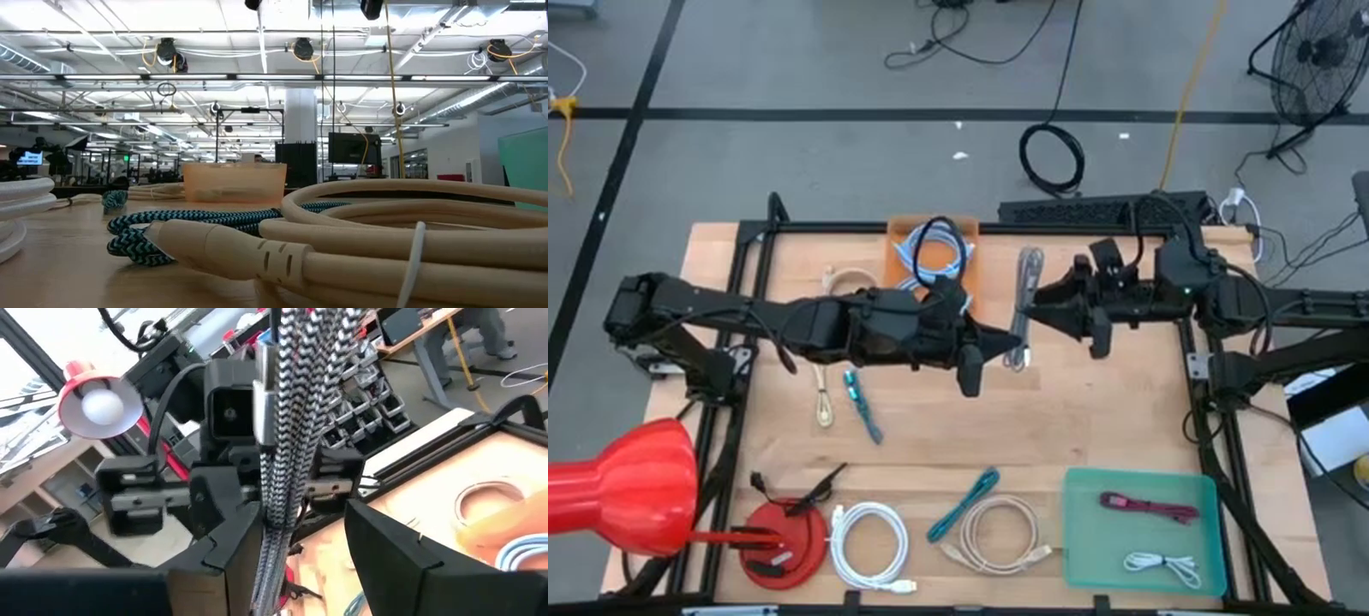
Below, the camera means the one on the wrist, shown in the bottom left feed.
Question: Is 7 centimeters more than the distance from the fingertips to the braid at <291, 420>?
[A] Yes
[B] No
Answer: A

